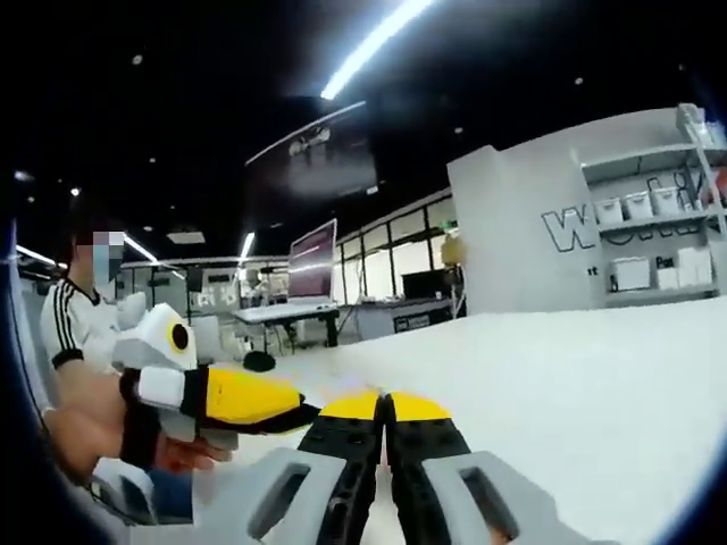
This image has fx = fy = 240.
the surface at [202, 304]/the surface at [362, 115] farther from lens - The surface at [202, 304].
the surface at [327, 299] depth (from camera) - 25.6 inches.
the surface at [441, 359] depth value - 19.6 inches.
depth at the surface at [275, 151] - 30.2 inches.
farthest of the surface at [325, 226] and the surface at [234, 299] - The surface at [234, 299].
